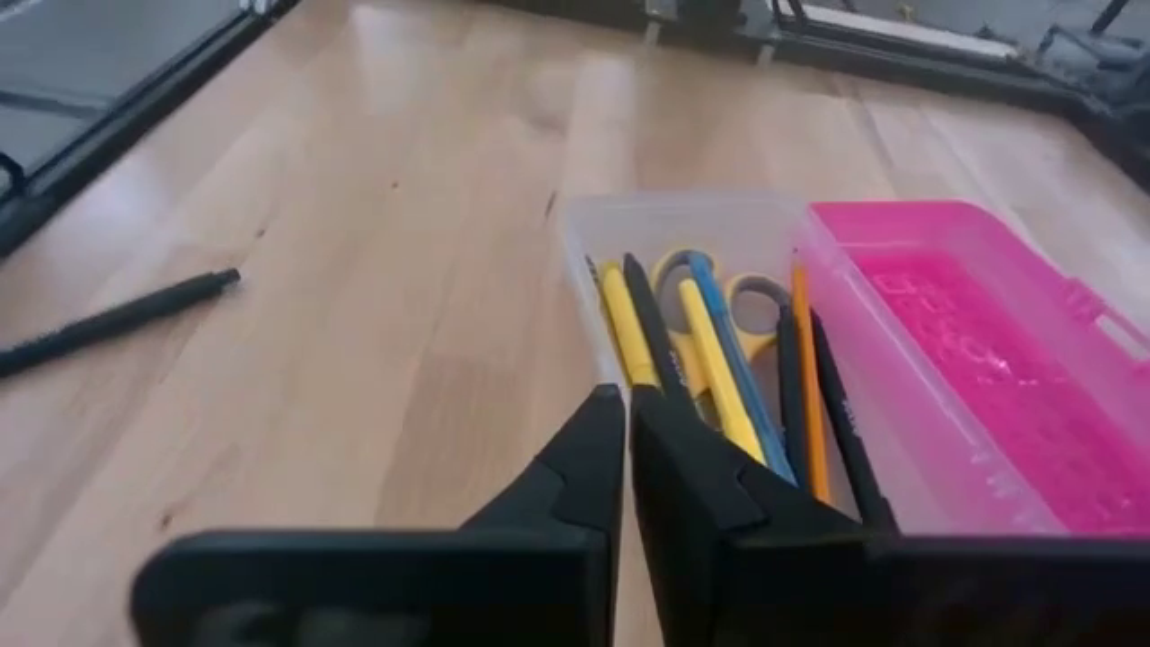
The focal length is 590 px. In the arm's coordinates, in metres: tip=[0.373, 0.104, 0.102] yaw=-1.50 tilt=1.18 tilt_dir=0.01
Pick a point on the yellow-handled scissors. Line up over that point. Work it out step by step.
Yellow-handled scissors: pixel (680, 272)
Where the gripper would land: (556, 630)
Gap right in the image ≈ 0.057 m
Gap up in the image ≈ 0.169 m
Image right, in the arm's axes = (cos(yaw), sin(yaw)) = (cos(-1.50), sin(-1.50)) = (0.071, -0.997)
Image up, in the arm's axes = (-sin(yaw), cos(yaw)) = (0.997, 0.071)
Move = gap right * image right + gap up * image up = 0.057 * (0.071, -0.997) + 0.169 * (0.997, 0.071) = (0.173, -0.045) m
New position = tip + move = (0.373, 0.104) + (0.173, -0.045) = (0.546, 0.059) m
Distance to move = sqrt(0.173^2 + (-0.045)^2) = 0.179 m
Lined up before the move (within 0.02 m)? 0.179 >= 0.02, so no
